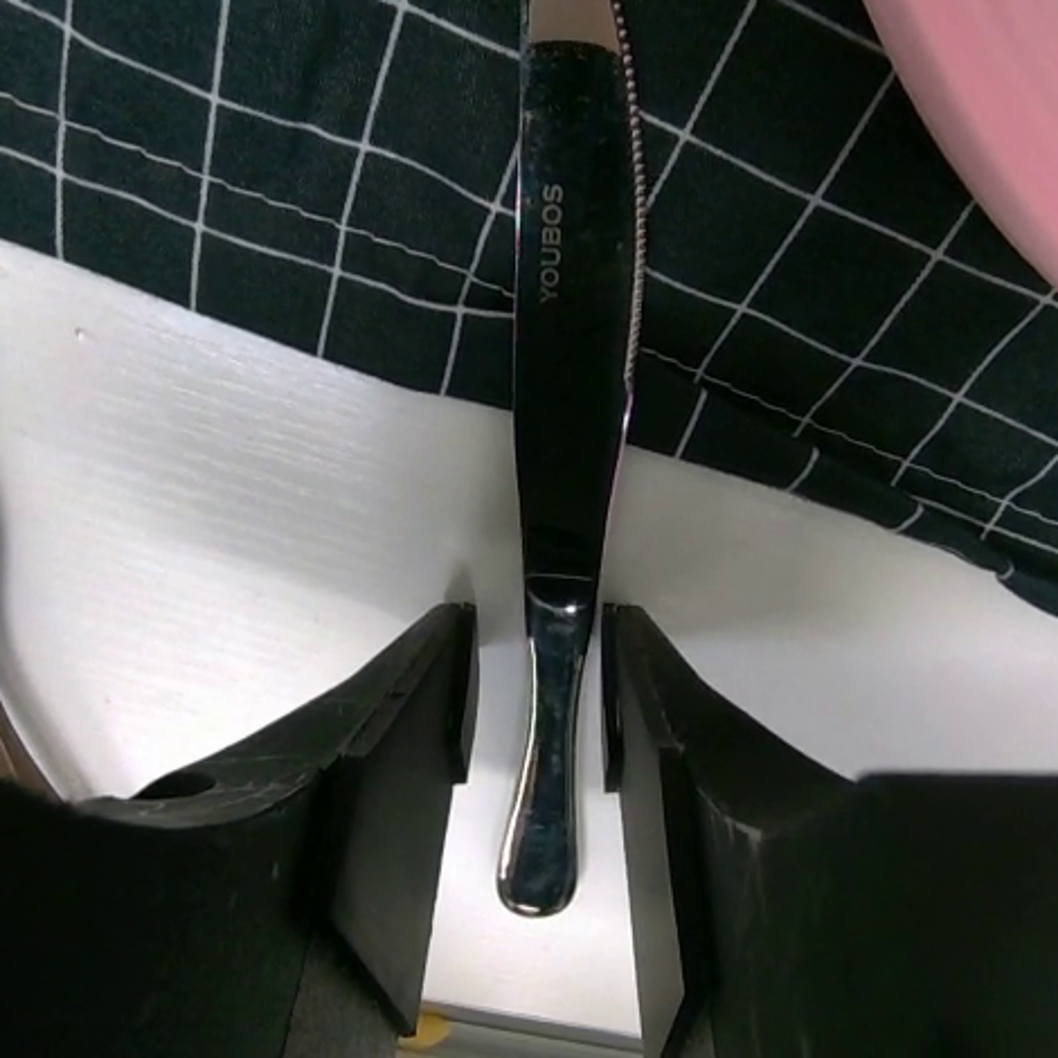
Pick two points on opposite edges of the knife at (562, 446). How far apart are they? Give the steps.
Real size ≈ 1.5 cm
Edges: (517, 445), (623, 448)
Size in pixels = √((623 - 517)² + (448 - 445)²) = 106 px
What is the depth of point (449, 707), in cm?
14.1
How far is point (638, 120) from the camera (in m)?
0.10
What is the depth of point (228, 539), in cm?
14.0
